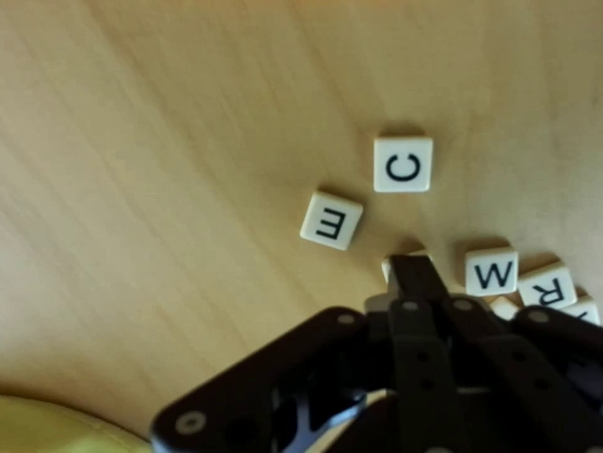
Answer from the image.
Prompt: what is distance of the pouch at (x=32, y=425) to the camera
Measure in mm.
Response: 211mm

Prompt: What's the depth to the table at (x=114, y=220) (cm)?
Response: 17.5cm

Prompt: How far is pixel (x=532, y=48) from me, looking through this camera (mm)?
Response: 135mm

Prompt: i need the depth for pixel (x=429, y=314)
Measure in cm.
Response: 12.1cm

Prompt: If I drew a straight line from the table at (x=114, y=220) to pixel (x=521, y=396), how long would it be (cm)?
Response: 14.7cm

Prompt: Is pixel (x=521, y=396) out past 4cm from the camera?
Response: yes

